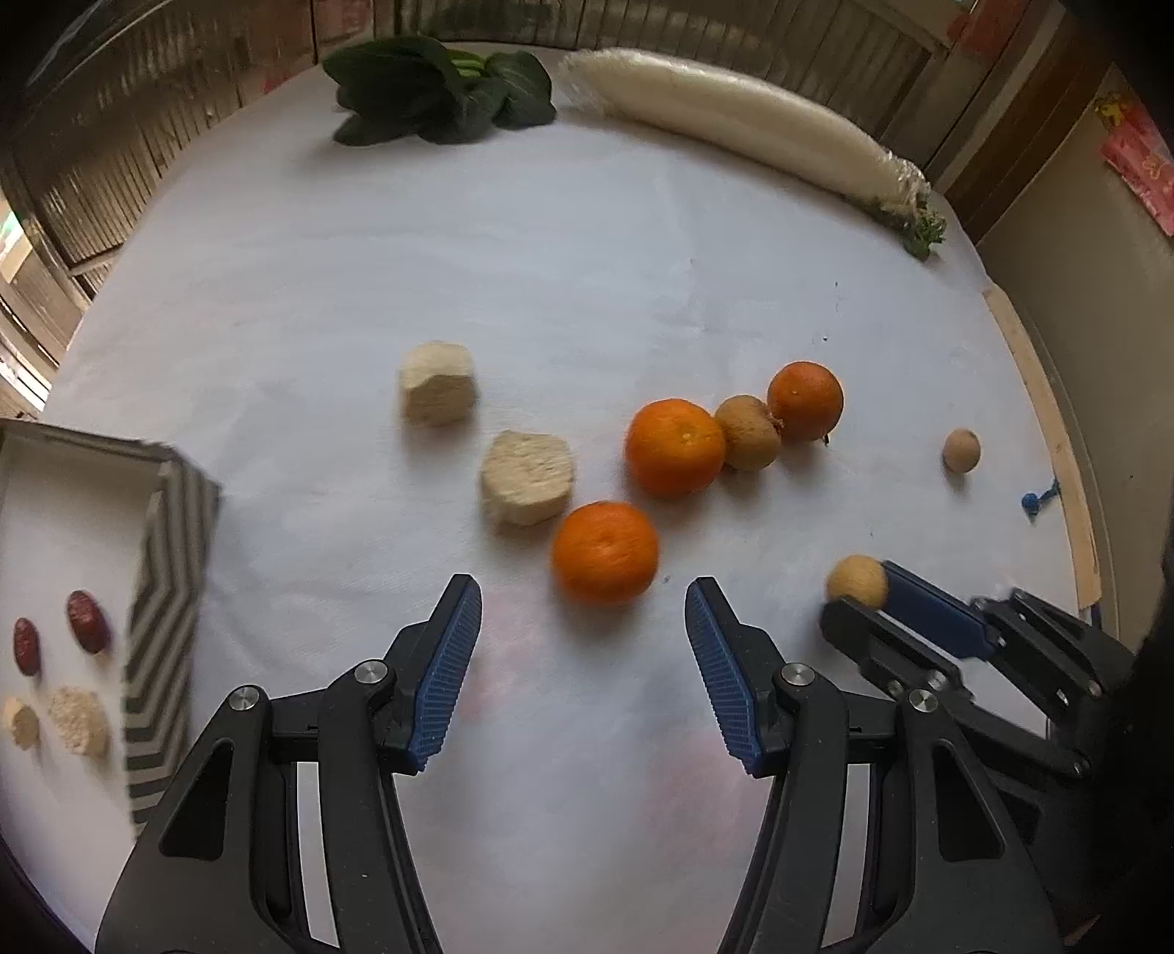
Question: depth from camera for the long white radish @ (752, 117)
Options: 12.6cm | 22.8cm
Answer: 22.8cm

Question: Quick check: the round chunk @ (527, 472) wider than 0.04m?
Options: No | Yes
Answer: No

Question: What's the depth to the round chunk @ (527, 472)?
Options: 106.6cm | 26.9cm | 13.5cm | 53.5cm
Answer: 13.5cm

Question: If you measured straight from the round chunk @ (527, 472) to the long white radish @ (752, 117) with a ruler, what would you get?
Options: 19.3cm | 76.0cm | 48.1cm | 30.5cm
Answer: 30.5cm

